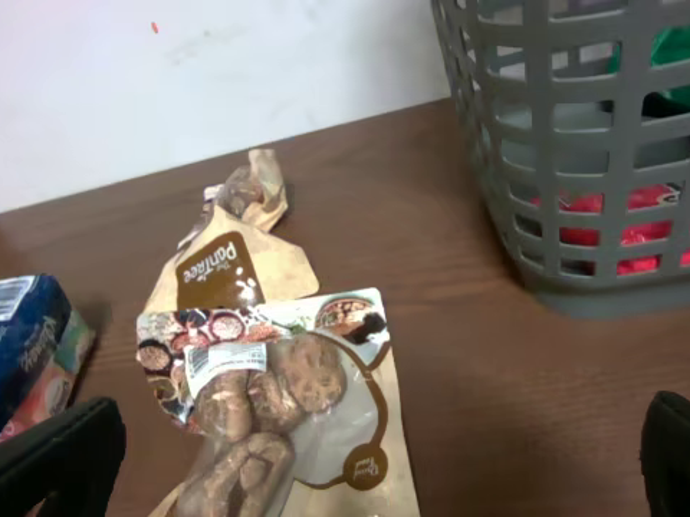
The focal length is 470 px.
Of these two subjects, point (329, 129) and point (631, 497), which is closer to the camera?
point (631, 497)

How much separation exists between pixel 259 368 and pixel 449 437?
11.0cm

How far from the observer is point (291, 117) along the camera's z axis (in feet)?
2.00

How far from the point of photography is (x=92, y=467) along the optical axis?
0.278ft

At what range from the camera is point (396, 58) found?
1.862 ft

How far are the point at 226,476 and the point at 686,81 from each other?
0.26 m

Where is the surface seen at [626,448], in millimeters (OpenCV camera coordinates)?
(137, 93, 225)

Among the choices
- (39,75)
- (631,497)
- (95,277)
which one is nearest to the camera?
(631,497)

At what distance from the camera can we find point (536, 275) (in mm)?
279

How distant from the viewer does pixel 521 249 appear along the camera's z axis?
0.888ft

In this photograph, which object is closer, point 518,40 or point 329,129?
point 518,40

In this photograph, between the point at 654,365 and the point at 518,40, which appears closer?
the point at 518,40

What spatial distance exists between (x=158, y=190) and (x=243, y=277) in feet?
1.04

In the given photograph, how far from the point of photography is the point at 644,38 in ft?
0.51

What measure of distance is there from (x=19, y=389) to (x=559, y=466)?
324 mm

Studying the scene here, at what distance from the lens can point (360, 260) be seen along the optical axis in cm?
38.8

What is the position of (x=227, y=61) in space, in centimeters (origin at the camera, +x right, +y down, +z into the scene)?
(-14.2, -24.0, 56.5)

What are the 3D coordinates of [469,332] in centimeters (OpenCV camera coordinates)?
(8.1, 4.8, 30.4)

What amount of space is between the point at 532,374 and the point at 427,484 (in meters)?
0.09

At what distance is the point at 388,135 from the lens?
0.55 meters

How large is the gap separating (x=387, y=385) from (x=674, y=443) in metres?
0.21

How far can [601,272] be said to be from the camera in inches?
9.91

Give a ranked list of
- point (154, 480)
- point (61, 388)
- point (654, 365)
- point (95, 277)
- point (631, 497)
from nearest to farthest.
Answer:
point (631, 497) < point (654, 365) < point (154, 480) < point (61, 388) < point (95, 277)
